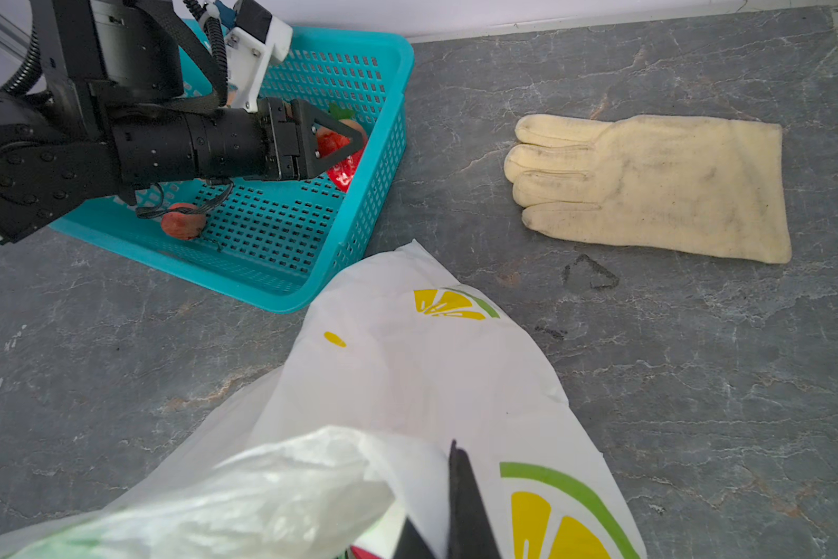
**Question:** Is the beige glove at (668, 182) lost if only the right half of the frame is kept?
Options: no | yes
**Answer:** no

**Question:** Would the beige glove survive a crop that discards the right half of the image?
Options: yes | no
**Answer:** no

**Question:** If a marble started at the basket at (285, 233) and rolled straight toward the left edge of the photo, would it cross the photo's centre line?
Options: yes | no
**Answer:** no

